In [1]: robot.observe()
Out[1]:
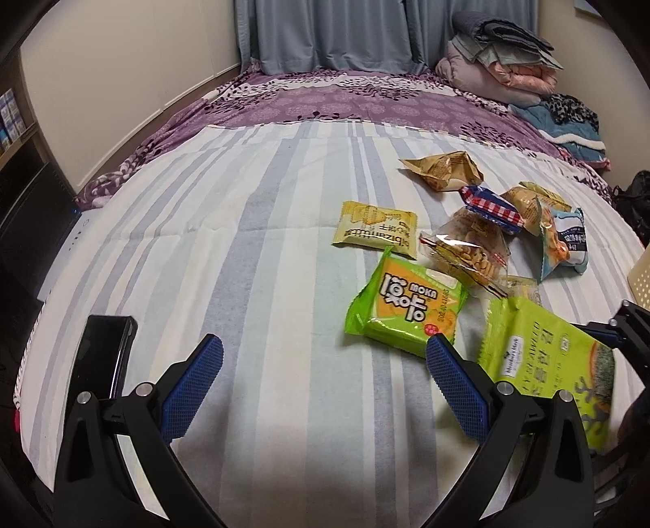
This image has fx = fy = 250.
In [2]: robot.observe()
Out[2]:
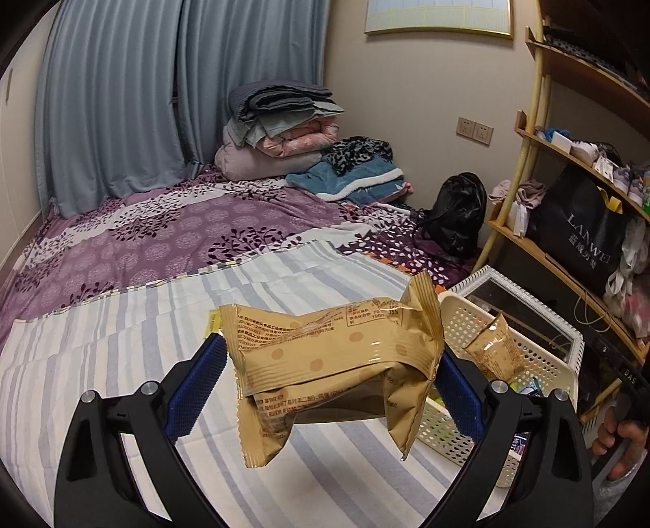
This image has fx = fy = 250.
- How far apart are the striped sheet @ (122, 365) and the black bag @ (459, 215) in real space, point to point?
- Looks like 40.5in.
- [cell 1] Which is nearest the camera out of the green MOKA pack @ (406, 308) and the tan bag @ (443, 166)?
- It looks like the green MOKA pack is nearer.
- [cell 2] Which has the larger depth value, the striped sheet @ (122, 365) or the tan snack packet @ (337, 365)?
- I think the striped sheet.
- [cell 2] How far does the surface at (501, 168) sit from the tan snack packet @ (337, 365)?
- 43.2in
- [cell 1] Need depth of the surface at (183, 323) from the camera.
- I'd say 6.8in.
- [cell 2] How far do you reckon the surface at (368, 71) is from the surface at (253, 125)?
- Best guess: 30.4in.
